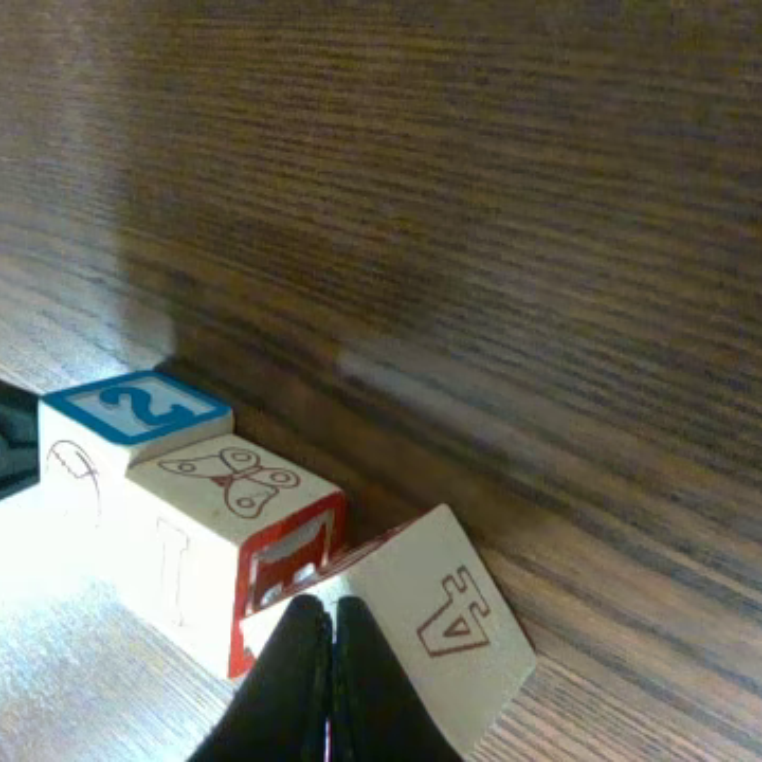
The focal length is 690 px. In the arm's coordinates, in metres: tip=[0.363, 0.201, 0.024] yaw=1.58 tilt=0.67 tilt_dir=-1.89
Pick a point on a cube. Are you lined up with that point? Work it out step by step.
Cube: pixel (221, 519)
Going straight down, the gripper lands at: (383, 586)
Gap right in the image: about -0.028 m
Gap up in the image: about 0.006 m
Image right, in the arm's axes = (cos(yaw), sin(yaw)) = (cos(1.58), sin(1.58)) = (-0.009, 1.000)
Image up, in the arm's axes = (-sin(yaw), cos(yaw)) = (-1.000, -0.009)
Move = gap right * image right + gap up * image up = -0.028 * (-0.009, 1.000) + 0.006 * (-1.000, -0.009) = (-0.006, -0.028) m
Goal = tip + move = (0.363, 0.201) + (-0.006, -0.028) = (0.357, 0.173) m
Length of the move = sqrt((-0.006)^2 + (-0.028)^2) = 0.029 m
Lined up (within 0.02 m)? 0.029 >= 0.02, so no
